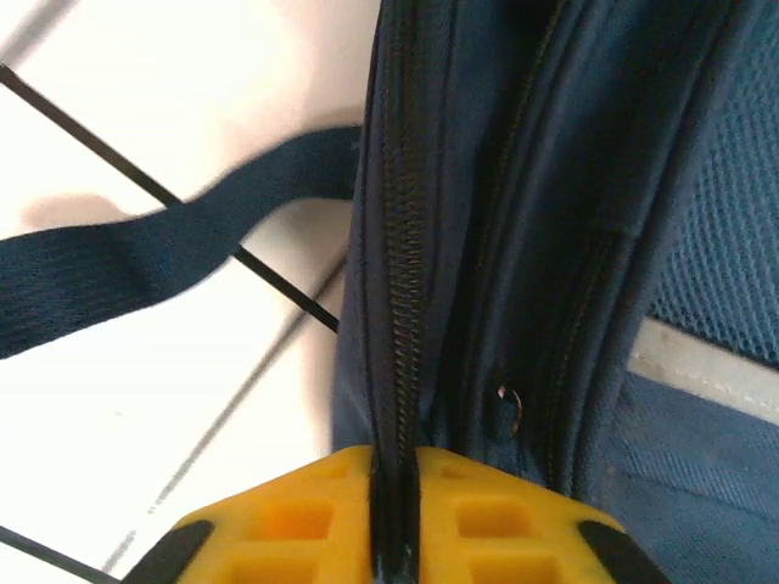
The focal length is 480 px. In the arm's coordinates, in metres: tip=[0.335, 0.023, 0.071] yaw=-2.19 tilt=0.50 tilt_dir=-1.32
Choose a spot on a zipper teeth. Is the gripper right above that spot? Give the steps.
Zipper teeth: at (396, 243)
Where the gripper would land: (326, 386)
Offset right in the picture ≈ -0.005 m, ignoring height (the point only appears right of the landing spot because of the viewpoint)
Offset up in the picture ≈ 0.043 m
Picture right, in the arm's axes = (cos(yaw), sin(yaw)) = (cos(-2.19), sin(-2.19)) = (-0.580, -0.814)
Picture up, in the arm's axes = (-sin(yaw), cos(yaw)) = (0.814, -0.580)
Move = offset right × picture right + offset up × picture up = -0.005 × (-0.580, -0.814) + 0.043 × (0.814, -0.580) = (0.038, -0.021) m
Target = tip + move = (0.335, 0.023) + (0.038, -0.021) = (0.373, 0.002) m
Distance to move = √(0.038² + (-0.021)²) = 0.043 m
Lined up (within 0.02 m)? 0.043 ≥ 0.02, so no
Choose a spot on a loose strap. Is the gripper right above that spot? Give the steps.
Loose strap: at (123, 260)
Where the gripper would land: (326, 386)
Offset right in the picture ≈ -0.056 m
Offset up in the picture ≈ 0.040 m
Picture right, in the arm's axes = (cos(yaw), sin(yaw)) = (cos(-2.19), sin(-2.19)) = (-0.580, -0.814)
Picture up, in the arm's axes = (-sin(yaw), cos(yaw)) = (0.814, -0.580)
Move = offset right × picture right + offset up × picture up = -0.056 × (-0.580, -0.814) + 0.040 × (0.814, -0.580) = (0.065, 0.022) m
Target = tip + move = (0.335, 0.023) + (0.065, 0.022) = (0.400, 0.045) m
Distance to move = √(0.065² + 0.022²) = 0.069 m
Lined up (within 0.02 m)? 0.069 ≥ 0.02, so no
